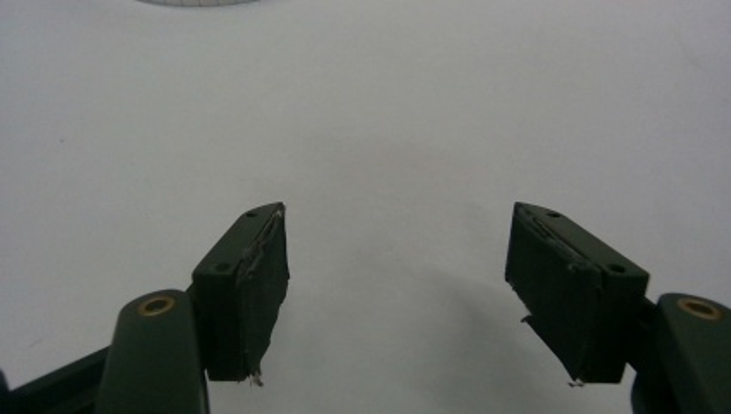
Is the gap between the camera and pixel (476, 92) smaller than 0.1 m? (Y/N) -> N.
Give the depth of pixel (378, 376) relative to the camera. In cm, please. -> About 10.8 cm.
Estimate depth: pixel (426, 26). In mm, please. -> About 203 mm from the camera.
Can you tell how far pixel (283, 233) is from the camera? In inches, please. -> About 3.6 in from the camera.
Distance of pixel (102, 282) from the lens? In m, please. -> About 0.121 m from the camera.
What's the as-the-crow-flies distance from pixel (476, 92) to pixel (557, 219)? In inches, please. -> Just about 4.2 in.
